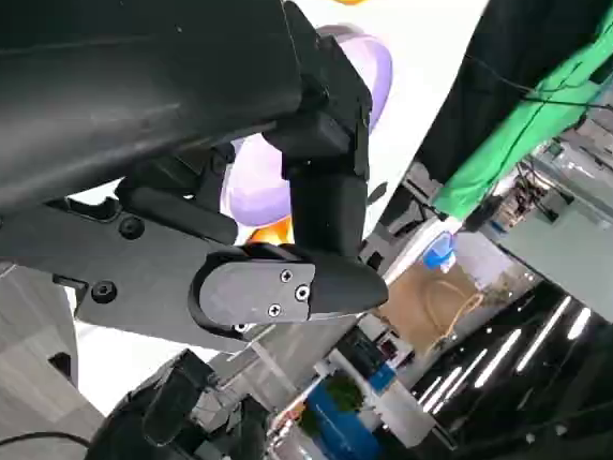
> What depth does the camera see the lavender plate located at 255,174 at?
~38.3 cm.
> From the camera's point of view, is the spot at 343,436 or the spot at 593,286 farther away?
The spot at 343,436.
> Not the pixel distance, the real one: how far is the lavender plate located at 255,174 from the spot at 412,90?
~25.2 cm.
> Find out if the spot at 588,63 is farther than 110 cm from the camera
Nope.
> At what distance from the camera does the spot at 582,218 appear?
~130.5 cm.
